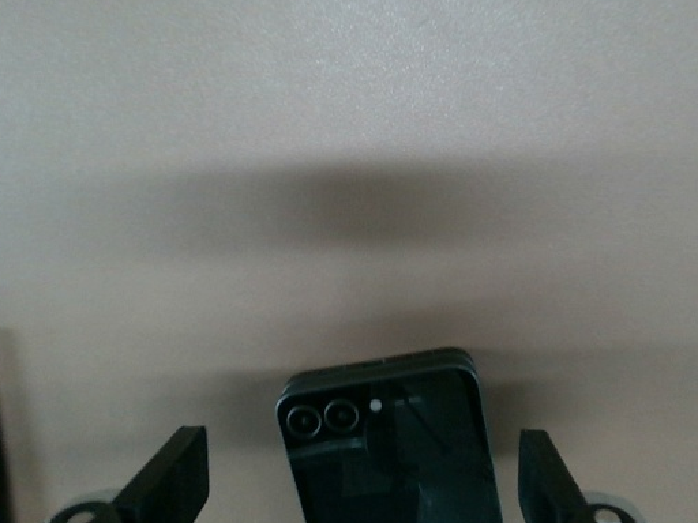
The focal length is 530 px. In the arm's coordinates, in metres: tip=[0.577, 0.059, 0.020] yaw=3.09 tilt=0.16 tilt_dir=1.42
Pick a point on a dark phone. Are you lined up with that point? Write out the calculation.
Dark phone: at (394, 461)
Spot straight below the gripper: (368, 413)
Offset right in the image: about 0.009 m
Offset up in the image: about -0.018 m
Image right, in the arm's axes = (cos(yaw), sin(yaw)) = (cos(3.09), sin(3.09)) = (-0.999, 0.052)
Image up, in the arm's axes = (-sin(yaw), cos(yaw)) = (-0.052, -0.999)
Move = offset right * image right + offset up * image up = 0.009 * (-0.999, 0.052) + (-0.018) * (-0.052, -0.999) = (-0.008, 0.018) m
Target = tip + move = (0.577, 0.059) + (-0.008, 0.018) = (0.569, 0.077) m
Distance to move = sqrt((-0.008)^2 + 0.018^2) = 0.01970 m
Lined up (within 0.02 m)? 0.01970 < 0.02, so yes
